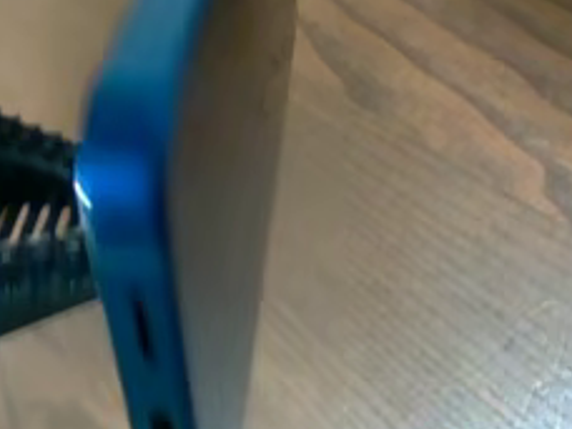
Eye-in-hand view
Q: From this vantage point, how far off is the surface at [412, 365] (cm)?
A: 25.5 cm
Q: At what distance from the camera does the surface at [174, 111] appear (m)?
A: 0.065 m
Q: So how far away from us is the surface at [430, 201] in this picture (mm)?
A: 255 mm
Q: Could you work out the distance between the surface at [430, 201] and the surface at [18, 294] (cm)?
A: 14.1 cm
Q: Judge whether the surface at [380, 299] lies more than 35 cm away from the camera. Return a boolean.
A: false
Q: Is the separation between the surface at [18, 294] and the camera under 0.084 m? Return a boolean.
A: false
